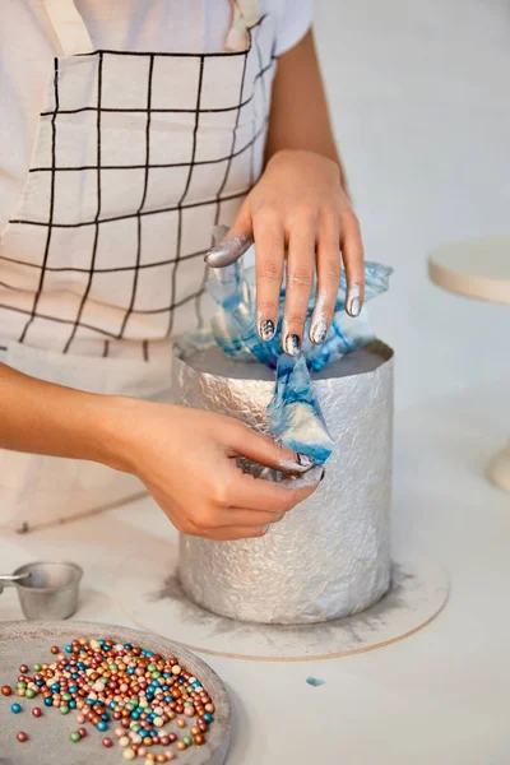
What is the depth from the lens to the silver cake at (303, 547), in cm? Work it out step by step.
Edge pixels: (264, 366), (264, 624)
Real span across the view: about 18.5 cm
Span in pixels = 624 - 366 = 258 px
Focal length: about 1780 px
Distance = focal length * real span / span in pixels = 1780 * 18.5 / 258 = 127.6 cm
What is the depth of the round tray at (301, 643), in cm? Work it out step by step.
Edge pixels: (121, 619), (446, 605)
Real span across the view: about 23.5 cm
Span in pixels = sqrt((446 - 121)^2 + (619 - 605)^2) = 325 px
Distance = focal length * real span / span in pixels = 1780 * 23.5 / 325 = 128.7 cm
